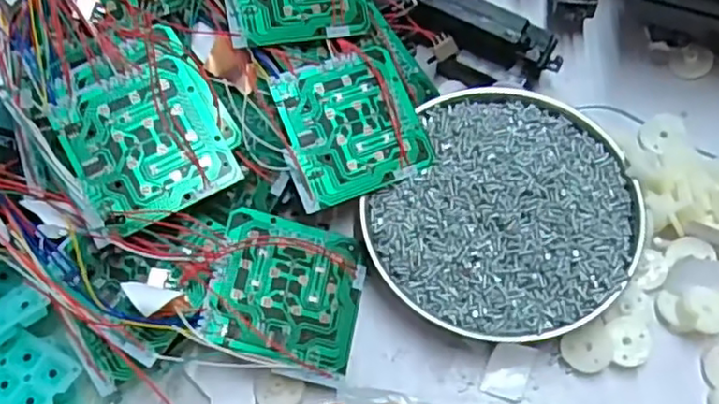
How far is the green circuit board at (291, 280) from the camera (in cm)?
32.0
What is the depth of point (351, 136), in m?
0.338
